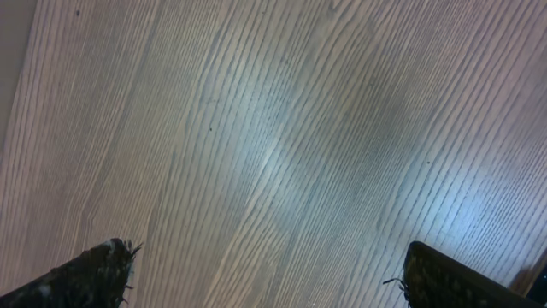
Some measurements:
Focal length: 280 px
Input: Which is the more distant of point 261,74 and point 131,250?
Output: Point 131,250.
Input: Which has the larger distance to the camera, point 332,104 or point 120,273?
Output: Point 332,104.
Input: Give an estimate of the distance between point 120,273 and point 349,162. Answer in mm.
Output: 303mm.
Input: From this vantage point, how far off is point 349,162 in mm?
Output: 352mm.
Input: In this picture, how far from the camera is point 177,101 in mm?
Output: 371mm.
Input: What depth does the camera see point 298,201 at in mm?
Output: 367mm.
Input: Can you estimate how far point 131,250 is from point 298,201 in mm?
Output: 262mm.
